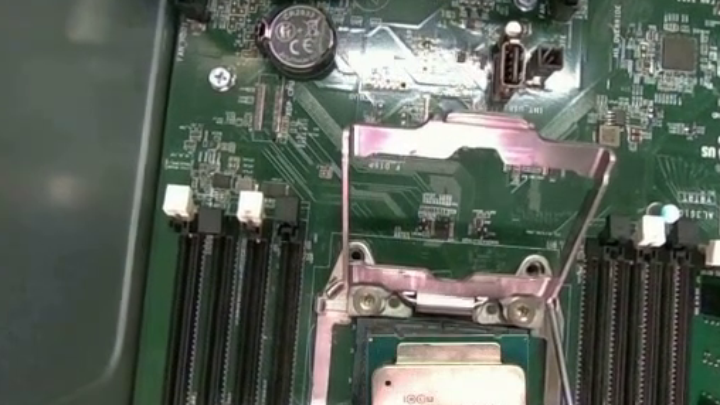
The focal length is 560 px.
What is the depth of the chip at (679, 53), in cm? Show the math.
Real size ≈ 1.2 cm
Endpoints: (662, 53), (698, 53)
Size in pixels = 698 - 662 = 36 px
Depth = focal length * real size / size in pixels = 560 * 1.2 / 36 = 18.7 cm
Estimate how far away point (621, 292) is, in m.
0.172
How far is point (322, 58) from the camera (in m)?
0.172
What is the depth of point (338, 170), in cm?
17.5
